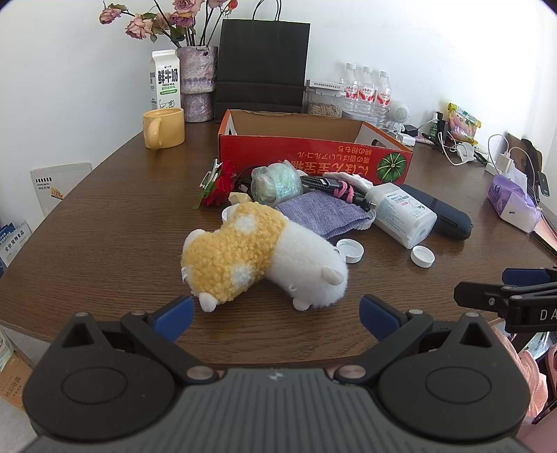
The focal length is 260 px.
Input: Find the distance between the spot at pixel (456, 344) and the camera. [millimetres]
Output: 64 millimetres, roughly.
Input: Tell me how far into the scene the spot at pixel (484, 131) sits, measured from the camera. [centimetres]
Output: Close to 85.2 centimetres.
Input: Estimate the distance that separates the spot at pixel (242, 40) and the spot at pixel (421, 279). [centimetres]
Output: Roughly 72.7 centimetres in a straight line.
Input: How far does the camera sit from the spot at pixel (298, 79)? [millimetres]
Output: Approximately 654 millimetres.
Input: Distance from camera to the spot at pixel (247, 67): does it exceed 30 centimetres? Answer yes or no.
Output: yes
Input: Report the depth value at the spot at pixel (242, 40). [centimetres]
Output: It's 58.4 centimetres away.
